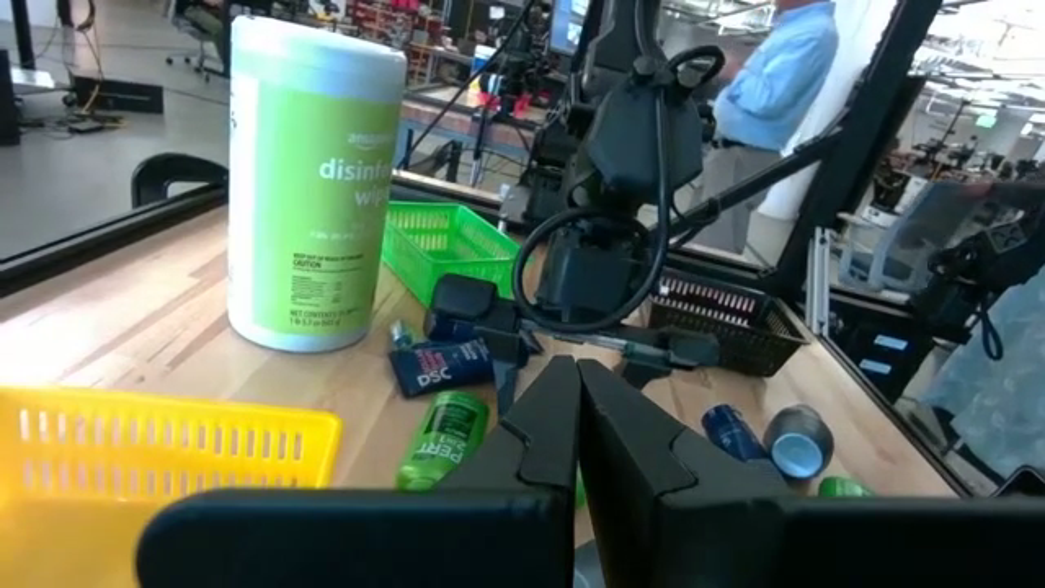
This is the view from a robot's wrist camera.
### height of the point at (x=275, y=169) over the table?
It's 136 mm up.

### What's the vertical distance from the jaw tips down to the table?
The tips are 185 mm up.

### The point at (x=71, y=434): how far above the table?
It's 42 mm up.

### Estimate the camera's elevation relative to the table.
It's 247 mm up.

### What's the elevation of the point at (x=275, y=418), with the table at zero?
It's 60 mm up.

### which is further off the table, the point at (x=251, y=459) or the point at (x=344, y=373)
It's the point at (x=251, y=459).

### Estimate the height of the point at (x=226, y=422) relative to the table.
Its height is 55 mm.

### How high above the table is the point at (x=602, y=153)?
It's 198 mm up.

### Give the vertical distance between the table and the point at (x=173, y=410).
It's 59 mm up.

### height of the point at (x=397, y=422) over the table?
It's 0 mm up.

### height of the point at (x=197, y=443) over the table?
Its height is 43 mm.

